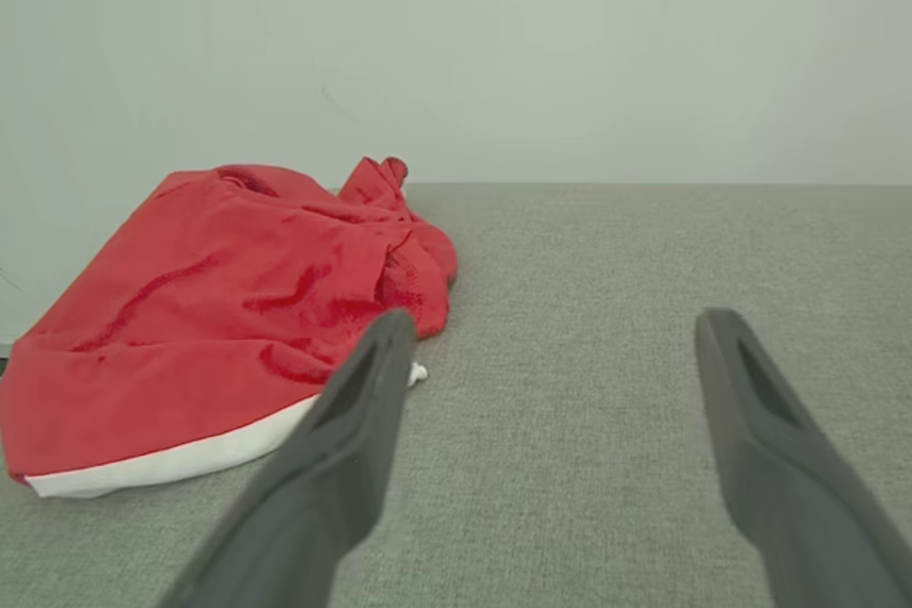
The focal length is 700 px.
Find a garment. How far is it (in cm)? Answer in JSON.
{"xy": [168, 370], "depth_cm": 27.9}
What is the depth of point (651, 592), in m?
0.214
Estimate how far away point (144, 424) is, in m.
0.265
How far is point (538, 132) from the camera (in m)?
0.644
